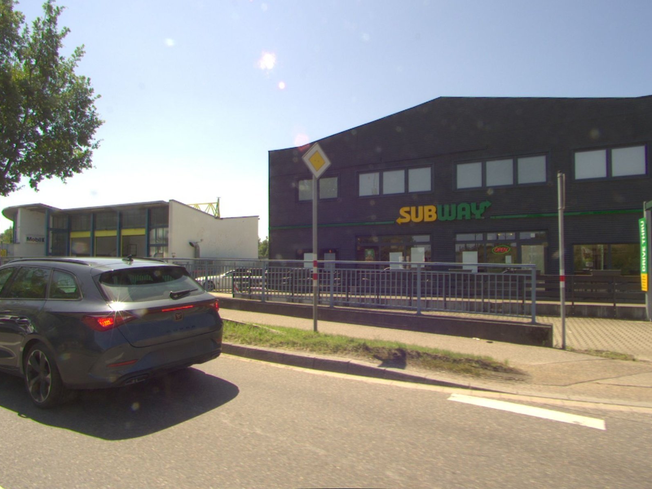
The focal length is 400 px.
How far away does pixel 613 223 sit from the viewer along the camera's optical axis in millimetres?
14150

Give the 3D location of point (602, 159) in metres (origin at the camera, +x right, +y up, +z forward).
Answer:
(10.28, 3.04, 14.55)

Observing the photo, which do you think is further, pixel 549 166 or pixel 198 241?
pixel 198 241

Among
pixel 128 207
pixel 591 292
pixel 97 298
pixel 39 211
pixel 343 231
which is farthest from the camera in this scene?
pixel 39 211

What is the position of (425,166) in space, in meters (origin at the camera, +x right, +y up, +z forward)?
(4.38, 3.28, 17.47)

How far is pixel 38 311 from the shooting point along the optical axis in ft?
13.4

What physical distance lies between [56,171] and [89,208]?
74.0 ft

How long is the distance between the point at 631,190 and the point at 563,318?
5.90 m

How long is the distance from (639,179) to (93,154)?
1878cm

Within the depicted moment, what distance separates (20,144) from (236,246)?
2424 centimetres

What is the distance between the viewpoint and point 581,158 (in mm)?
14865

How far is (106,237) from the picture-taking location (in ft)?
130

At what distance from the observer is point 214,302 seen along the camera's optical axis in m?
4.66

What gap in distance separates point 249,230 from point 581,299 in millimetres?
29398

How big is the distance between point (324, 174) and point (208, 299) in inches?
115

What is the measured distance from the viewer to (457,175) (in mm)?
16877

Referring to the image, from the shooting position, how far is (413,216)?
17.4 m

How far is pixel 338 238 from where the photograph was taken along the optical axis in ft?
62.8

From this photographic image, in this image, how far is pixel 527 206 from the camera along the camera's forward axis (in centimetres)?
1552

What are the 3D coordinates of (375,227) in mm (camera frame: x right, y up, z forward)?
(2290, 755, 18334)

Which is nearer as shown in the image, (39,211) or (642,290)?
(642,290)

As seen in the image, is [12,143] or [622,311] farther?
[12,143]

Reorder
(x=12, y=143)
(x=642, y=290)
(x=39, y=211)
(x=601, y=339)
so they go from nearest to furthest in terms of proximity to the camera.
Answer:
(x=601, y=339), (x=642, y=290), (x=12, y=143), (x=39, y=211)
